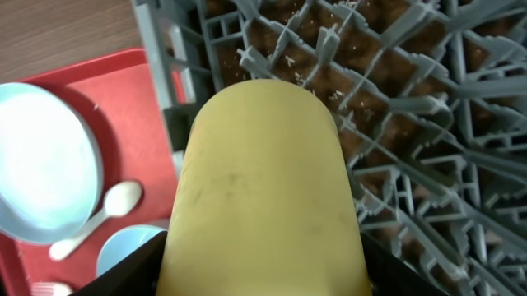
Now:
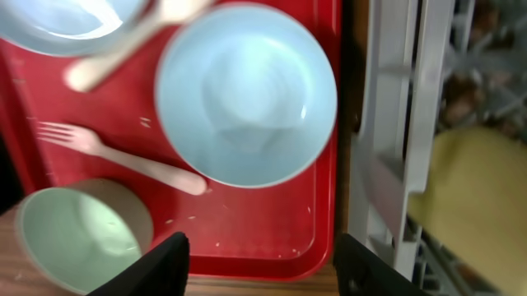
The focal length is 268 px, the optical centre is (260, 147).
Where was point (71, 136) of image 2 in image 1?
[53, 290]
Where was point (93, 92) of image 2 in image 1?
[67, 259]
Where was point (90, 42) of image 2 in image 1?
[65, 227]
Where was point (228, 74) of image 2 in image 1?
hidden
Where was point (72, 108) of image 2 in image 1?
[54, 270]
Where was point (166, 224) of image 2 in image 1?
out of view
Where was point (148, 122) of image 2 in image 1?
hidden
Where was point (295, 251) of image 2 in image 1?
out of view
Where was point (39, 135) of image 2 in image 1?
[30, 289]
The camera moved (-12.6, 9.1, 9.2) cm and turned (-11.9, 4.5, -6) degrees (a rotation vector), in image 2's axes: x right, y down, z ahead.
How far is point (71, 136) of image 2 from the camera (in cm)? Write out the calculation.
Same point in image 1: (53, 290)
Lens distortion: small
Without the rotation = (53, 290) rotated by (11.9, -4.5, 6) degrees = (24, 209)
Parallax in y = 209 - 136 = 73 px
Pixels from centre = 209 - 147 = 62 px
Depth = (focal length * move down - pixels from centre * move ahead) / parallax = (268 * 9.1 - 62 * 9.2) / 73 = (2438.8 - 570.4) / 73 = 1868.4 / 73 = 25.6 cm
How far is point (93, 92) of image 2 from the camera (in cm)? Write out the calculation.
Same point in image 1: (67, 259)
Lens distortion: small
Without the rotation = (67, 259) rotated by (11.9, -4.5, 6) degrees = (37, 181)
Parallax in y = 181 - 92 = 89 px
Pixels from centre = 181 - 147 = 34 px
Depth = (focal length * move down - pixels from centre * move ahead) / parallax = (268 * 9.1 - 34 * 9.2) / 89 = (2438.8 - 312.8) / 89 = 2126 / 89 = 23.9 cm
